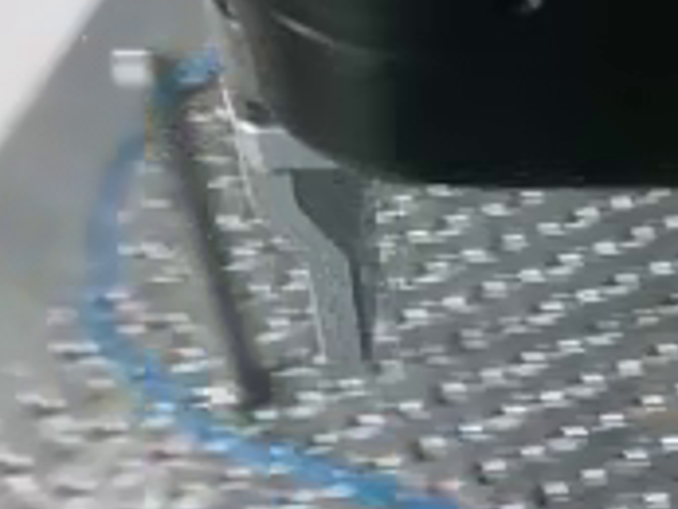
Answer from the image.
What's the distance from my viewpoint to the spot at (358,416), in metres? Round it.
Around 0.37 metres.
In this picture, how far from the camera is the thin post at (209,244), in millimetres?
Around 297 millimetres.
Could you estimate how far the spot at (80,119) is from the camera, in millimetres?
Around 428 millimetres.
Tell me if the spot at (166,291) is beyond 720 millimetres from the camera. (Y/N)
N.
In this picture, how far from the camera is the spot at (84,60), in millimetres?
Around 441 millimetres.
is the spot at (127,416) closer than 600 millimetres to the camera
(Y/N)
Y.
